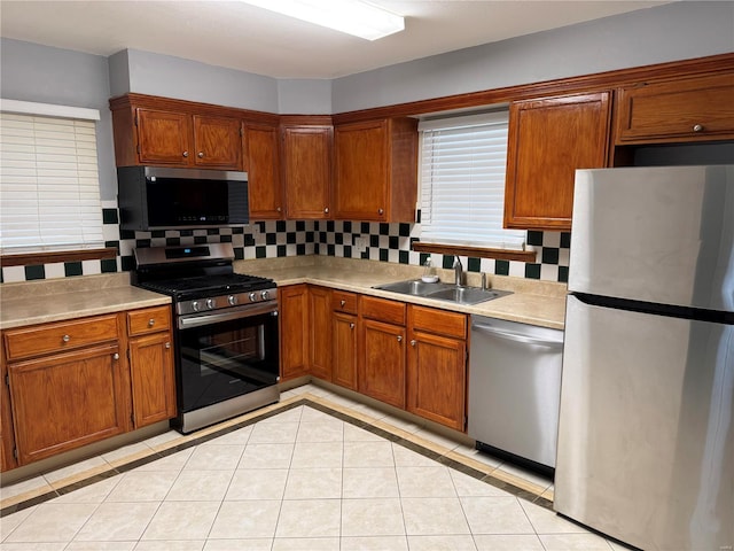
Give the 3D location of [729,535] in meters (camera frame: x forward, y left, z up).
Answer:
(1.90, -1.40, -1.00)

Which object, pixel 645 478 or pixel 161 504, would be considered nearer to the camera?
pixel 645 478

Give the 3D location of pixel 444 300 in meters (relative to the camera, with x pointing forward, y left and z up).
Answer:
(3.11, -0.49, -0.16)

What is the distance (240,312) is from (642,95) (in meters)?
2.70

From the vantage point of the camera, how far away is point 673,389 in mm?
1971

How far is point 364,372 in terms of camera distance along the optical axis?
3.59 metres

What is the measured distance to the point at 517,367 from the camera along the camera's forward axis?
2.70m

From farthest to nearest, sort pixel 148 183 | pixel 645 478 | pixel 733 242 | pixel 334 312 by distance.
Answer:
pixel 334 312 > pixel 148 183 > pixel 645 478 > pixel 733 242

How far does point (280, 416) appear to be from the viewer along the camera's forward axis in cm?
353

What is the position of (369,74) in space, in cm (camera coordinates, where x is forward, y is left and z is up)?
(370, -2, 151)

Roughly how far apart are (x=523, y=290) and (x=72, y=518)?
283cm

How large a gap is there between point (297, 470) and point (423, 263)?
1781 mm

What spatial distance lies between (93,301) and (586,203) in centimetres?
278

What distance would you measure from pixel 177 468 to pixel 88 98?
2.44 metres

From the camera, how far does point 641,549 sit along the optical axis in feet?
7.07

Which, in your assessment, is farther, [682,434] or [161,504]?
[161,504]

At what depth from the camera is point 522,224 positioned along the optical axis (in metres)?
2.94

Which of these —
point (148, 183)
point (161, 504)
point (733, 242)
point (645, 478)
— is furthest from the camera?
point (148, 183)

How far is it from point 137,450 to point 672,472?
287cm

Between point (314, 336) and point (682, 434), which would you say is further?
point (314, 336)

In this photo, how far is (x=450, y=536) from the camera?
2.26m

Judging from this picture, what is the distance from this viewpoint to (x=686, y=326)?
1913 millimetres

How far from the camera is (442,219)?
3.74 metres
